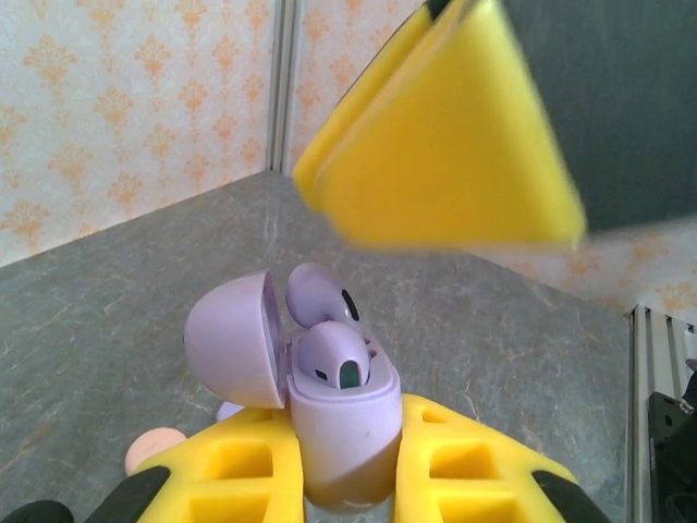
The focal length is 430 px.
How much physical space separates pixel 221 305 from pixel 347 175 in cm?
3.0

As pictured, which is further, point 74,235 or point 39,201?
point 74,235

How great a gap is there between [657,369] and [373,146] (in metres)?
0.649

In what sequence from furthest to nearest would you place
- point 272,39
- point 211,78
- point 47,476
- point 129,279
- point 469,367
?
point 272,39
point 211,78
point 129,279
point 469,367
point 47,476

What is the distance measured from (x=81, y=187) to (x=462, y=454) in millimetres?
667

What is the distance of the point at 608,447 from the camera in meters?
0.436

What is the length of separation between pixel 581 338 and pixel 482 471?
604 mm

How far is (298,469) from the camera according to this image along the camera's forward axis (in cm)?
6.2

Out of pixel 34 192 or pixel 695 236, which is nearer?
pixel 34 192

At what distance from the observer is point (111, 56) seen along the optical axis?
0.561 meters

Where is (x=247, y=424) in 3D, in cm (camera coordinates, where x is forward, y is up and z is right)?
(7.3, -2.8, -1.6)

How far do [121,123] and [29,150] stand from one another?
12.7cm

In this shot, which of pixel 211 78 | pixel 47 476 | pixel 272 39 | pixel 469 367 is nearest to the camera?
pixel 47 476

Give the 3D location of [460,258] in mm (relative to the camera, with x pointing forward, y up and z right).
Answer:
(709, 6, 194)

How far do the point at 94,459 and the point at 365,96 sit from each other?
372 millimetres

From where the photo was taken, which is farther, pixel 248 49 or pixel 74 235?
pixel 248 49

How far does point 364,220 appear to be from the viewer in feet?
0.237

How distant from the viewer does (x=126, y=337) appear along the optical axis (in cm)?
45.7

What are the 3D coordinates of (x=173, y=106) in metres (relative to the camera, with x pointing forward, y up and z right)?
(0.674, 0.247, -0.268)

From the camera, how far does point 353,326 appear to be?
0.081 meters

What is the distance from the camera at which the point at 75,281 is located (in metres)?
0.517

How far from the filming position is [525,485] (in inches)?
2.26

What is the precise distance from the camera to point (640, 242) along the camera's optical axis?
642 mm
